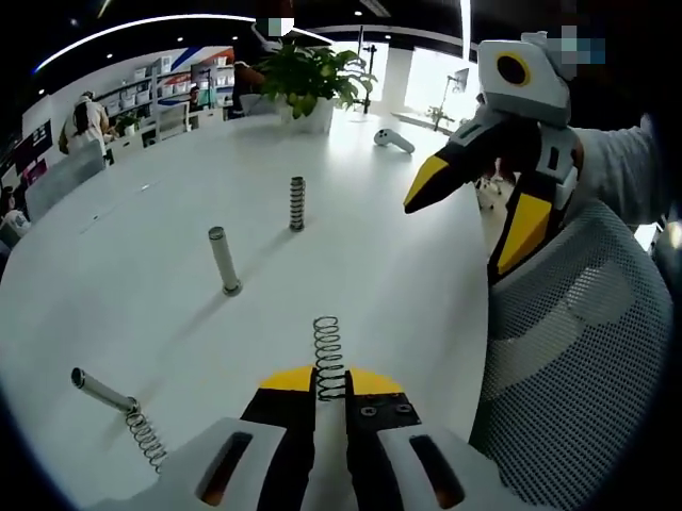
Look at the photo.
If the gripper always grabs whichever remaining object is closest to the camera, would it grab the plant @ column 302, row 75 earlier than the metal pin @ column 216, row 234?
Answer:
no
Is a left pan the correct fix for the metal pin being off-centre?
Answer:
yes
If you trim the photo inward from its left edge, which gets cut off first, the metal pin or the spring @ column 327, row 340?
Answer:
the metal pin
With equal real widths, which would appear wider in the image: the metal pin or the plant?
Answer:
the metal pin
